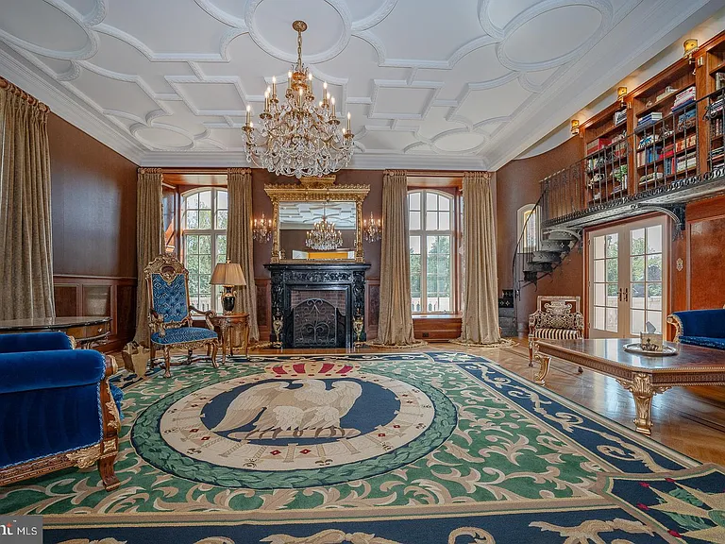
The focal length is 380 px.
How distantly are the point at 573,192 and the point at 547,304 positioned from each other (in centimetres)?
225

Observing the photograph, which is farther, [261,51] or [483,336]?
[483,336]

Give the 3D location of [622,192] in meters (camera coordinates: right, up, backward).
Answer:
(3.92, 1.20, -5.72)

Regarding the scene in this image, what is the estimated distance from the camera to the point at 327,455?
8.13 feet

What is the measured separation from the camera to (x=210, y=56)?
13.0 ft

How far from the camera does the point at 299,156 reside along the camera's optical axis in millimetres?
3688

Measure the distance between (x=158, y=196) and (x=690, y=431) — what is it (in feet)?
25.9

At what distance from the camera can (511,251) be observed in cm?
907

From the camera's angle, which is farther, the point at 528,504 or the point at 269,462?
the point at 269,462

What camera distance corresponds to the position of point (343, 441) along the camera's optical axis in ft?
8.82

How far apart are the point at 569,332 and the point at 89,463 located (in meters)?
6.12

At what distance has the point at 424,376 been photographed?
4590 mm

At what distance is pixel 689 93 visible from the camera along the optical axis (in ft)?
14.9

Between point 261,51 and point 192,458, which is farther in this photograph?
point 261,51

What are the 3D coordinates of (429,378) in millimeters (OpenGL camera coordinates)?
(789, -1259, -4492)

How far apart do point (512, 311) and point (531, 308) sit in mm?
637

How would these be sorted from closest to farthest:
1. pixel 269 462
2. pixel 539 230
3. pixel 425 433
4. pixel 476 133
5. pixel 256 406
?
pixel 269 462 → pixel 425 433 → pixel 256 406 → pixel 476 133 → pixel 539 230

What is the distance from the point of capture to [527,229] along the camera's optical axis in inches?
337

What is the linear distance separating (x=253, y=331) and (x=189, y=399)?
3.23m

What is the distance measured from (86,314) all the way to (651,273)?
8434mm

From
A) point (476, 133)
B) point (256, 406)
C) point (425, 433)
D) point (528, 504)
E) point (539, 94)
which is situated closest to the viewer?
point (528, 504)

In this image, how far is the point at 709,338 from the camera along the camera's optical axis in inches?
159

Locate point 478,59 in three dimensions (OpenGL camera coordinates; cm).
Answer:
(124, 228, -405)
